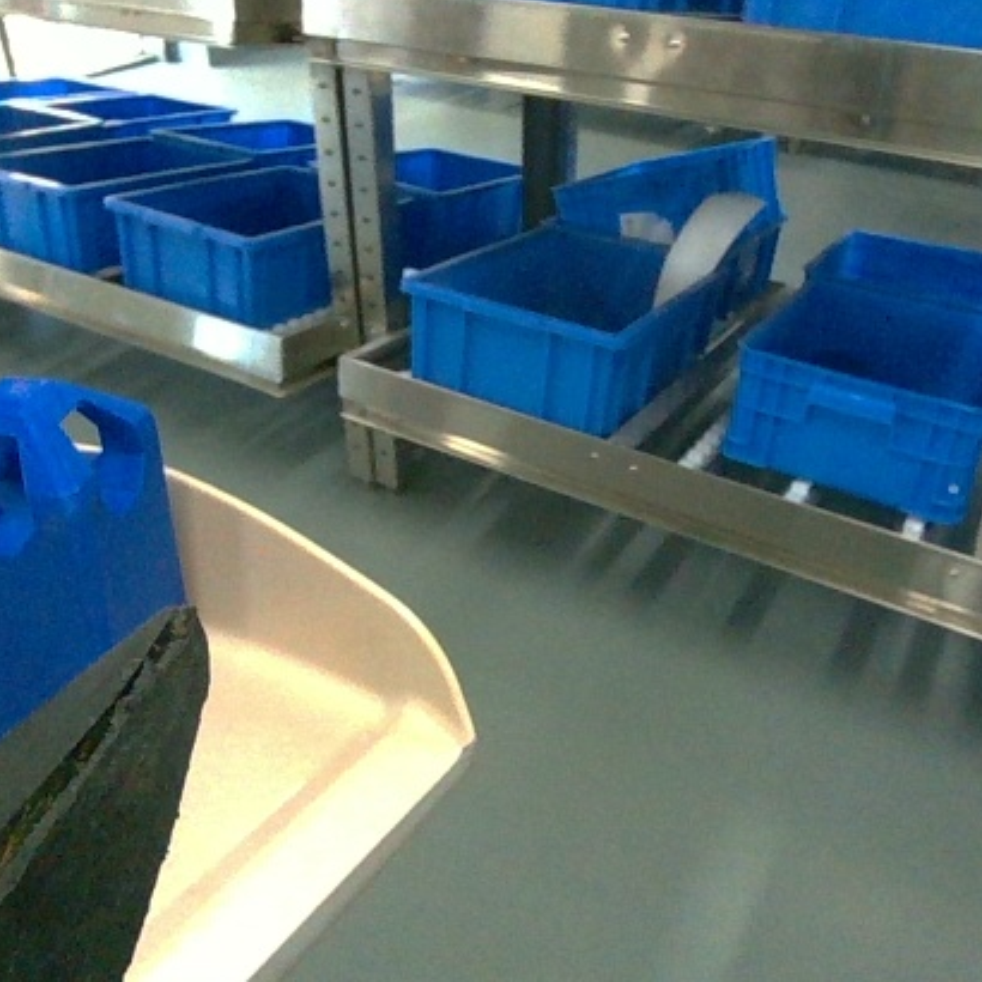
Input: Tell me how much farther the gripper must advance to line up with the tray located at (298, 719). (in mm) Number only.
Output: 102
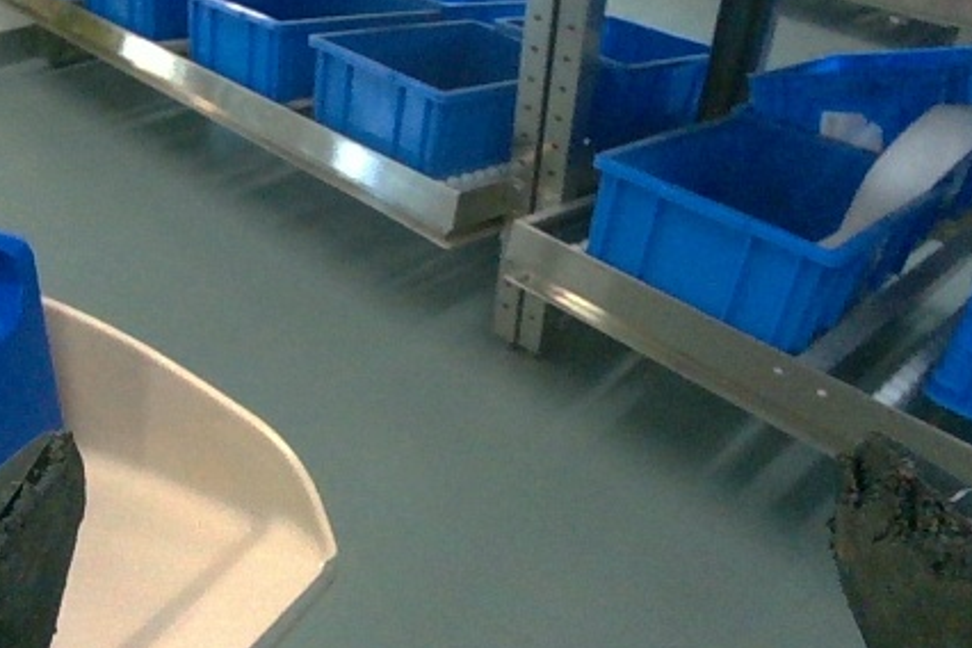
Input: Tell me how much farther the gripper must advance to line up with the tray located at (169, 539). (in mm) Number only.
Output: 99
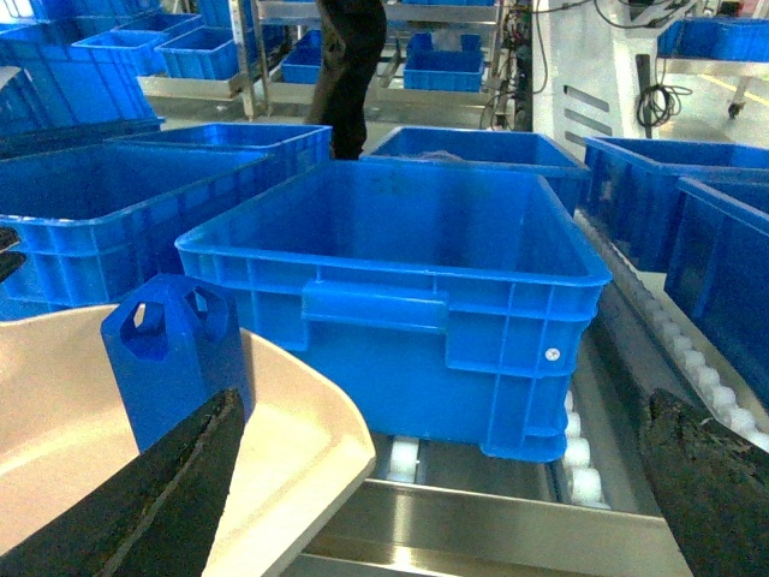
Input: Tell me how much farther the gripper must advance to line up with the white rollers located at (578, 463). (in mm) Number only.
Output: 203
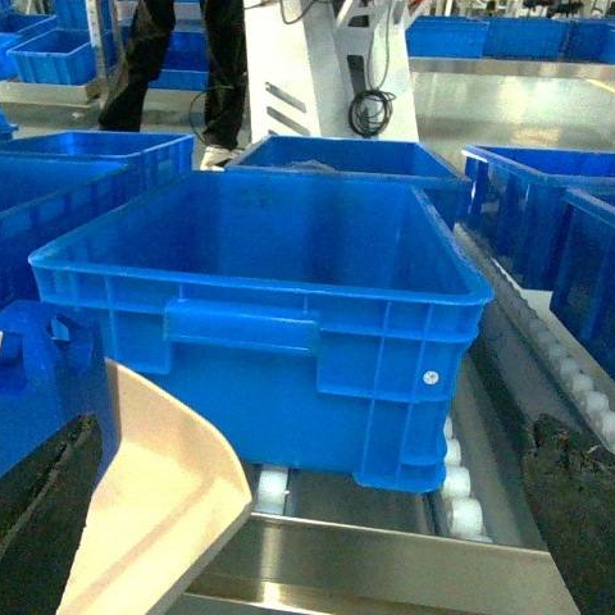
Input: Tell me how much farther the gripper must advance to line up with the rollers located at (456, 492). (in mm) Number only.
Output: 207
